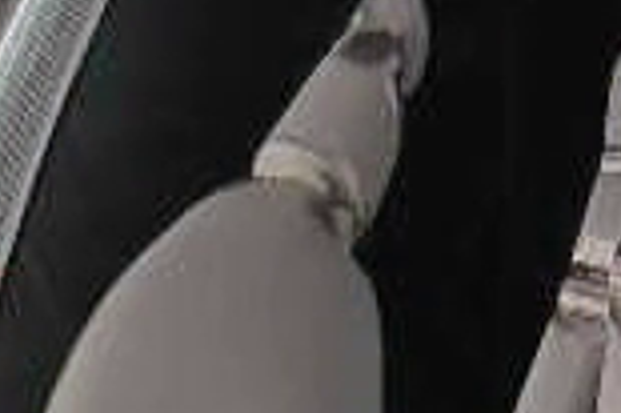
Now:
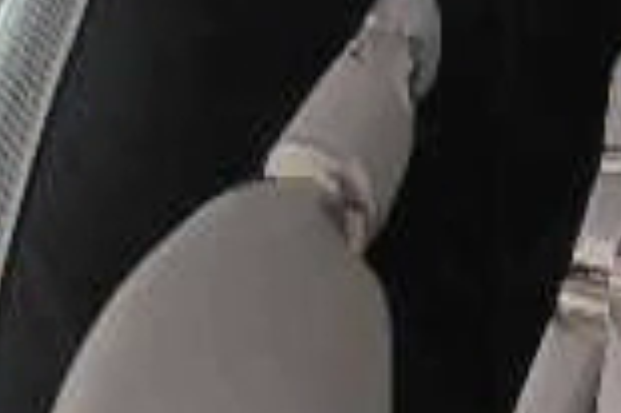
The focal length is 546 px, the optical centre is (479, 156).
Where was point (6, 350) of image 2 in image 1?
[2, 349]
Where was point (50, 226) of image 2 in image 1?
[53, 231]
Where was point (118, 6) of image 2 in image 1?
[132, 20]
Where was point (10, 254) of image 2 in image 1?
[11, 255]
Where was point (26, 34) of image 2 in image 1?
[39, 38]
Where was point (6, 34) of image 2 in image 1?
[20, 36]
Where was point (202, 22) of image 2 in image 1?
[215, 45]
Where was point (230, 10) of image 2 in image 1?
[243, 36]
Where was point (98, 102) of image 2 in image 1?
[107, 113]
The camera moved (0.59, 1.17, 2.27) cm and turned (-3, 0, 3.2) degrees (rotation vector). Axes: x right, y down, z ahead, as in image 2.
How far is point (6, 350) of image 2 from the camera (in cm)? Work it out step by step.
Match in image 1: (2, 349)
Lens distortion: too large to triangulate
Estimated depth ≈ 104.7 cm
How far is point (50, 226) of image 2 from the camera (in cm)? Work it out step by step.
Match in image 1: (53, 231)
Lens distortion: too large to triangulate
Estimated depth ≈ 110.1 cm
